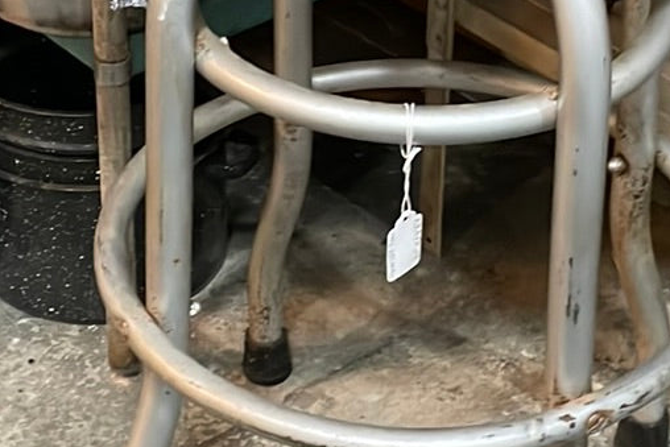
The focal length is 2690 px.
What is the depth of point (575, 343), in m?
1.45
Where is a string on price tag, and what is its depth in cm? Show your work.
Pixel: (408, 218)
Edges: (398, 277), (412, 104)
Size in pixels = √((412 - 398)² + (277 - 104)²) = 174 px
Physical size ≈ 9.8 cm
Distance = focal length · physical size / size in pixels = 2690 · 9.8 / 174 = 151.5 cm
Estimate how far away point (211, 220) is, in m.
1.95
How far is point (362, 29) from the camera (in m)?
2.29
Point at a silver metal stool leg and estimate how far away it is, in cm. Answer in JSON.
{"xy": [161, 256], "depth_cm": 150.5}
